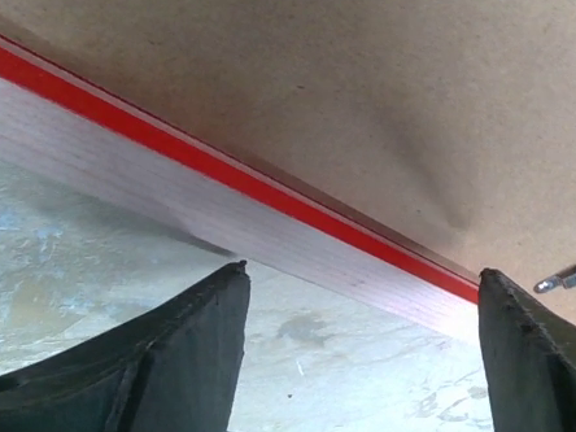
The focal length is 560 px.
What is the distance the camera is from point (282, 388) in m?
0.22

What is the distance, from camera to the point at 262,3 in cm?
10.3

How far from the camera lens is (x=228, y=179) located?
5.35 inches

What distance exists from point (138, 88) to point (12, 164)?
32 millimetres

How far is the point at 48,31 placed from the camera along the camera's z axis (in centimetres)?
10.7

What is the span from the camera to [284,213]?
0.476ft

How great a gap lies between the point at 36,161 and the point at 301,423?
0.17m

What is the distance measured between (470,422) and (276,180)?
0.21 metres

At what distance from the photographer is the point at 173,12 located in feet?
0.34

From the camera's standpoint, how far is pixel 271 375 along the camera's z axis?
0.703 ft

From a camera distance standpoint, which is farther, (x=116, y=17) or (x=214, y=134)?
(x=214, y=134)

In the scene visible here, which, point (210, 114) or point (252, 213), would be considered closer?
point (210, 114)

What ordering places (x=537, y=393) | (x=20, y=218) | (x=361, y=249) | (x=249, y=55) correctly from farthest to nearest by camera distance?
(x=361, y=249)
(x=20, y=218)
(x=249, y=55)
(x=537, y=393)

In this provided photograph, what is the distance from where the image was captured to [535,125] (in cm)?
13.4

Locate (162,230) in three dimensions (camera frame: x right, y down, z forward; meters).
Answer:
(-0.031, 0.003, 0.149)

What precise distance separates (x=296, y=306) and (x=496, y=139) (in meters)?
0.09

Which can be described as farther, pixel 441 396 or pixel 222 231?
pixel 441 396

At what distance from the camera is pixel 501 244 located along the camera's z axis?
6.76 inches

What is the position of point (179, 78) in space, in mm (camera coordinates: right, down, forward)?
(-21, -28, 116)

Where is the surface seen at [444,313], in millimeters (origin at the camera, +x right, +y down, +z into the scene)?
(58, 36, 201)

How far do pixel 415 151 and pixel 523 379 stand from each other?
62mm

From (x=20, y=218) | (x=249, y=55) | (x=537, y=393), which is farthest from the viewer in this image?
(x=20, y=218)

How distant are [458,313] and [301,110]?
0.12m
